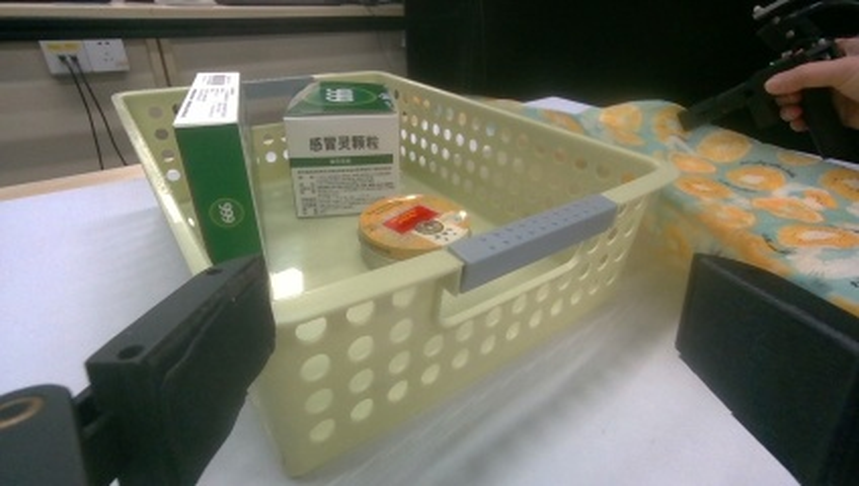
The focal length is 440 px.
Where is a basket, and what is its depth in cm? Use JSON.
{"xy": [396, 331], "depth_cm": 14.3}
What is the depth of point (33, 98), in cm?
116.9
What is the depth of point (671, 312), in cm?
24.7
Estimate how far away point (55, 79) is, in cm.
117.6
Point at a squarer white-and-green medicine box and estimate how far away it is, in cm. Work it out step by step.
Location: (341, 126)
Edge pixels: (289, 150), (399, 146)
Size in pixels = √((399 - 289)² + (150 - 146)²) = 110 px
Actual size ≈ 7.4 cm
Distance = focal length · actual size / size in pixels = 440 · 7.4 / 110 = 29.6 cm
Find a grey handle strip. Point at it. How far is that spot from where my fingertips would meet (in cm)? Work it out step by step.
Where the fingertips would meet: pixel (467, 272), depth ≈ 11.4 cm
Grey handle strip: pixel (497, 252), depth ≈ 13.6 cm
Ahead = object depth - fingertip depth = 13.6 - 11.4 = 2.2 cm
Right of the fingertips ≈ 1.1 cm
Down from the fingertips ≈ -0.5 cm
Total distance = √(ahead² + right² + down²) = √(2.2² + 1.1² + (-0.5)²) = 2.5 cm
